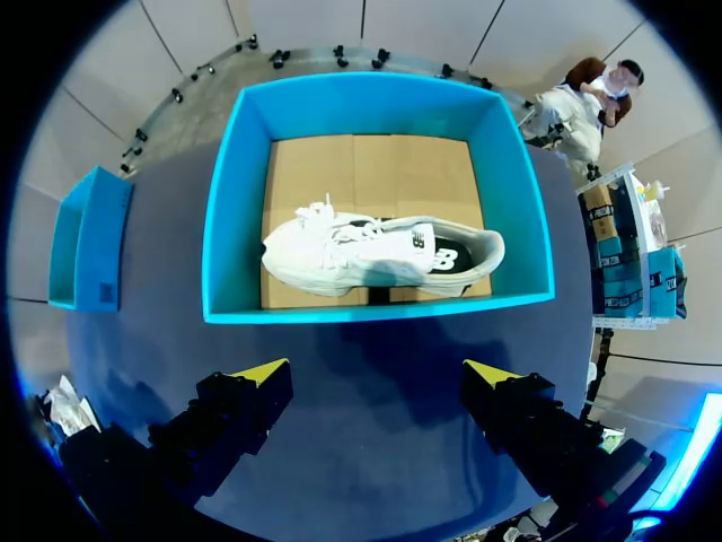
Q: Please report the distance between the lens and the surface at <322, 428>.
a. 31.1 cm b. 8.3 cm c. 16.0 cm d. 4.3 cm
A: a.
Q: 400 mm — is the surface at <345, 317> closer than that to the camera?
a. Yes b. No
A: a.
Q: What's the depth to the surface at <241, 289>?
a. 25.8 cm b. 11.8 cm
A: a.
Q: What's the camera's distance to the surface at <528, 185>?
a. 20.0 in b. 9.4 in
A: b.
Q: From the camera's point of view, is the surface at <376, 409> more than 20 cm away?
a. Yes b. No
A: a.
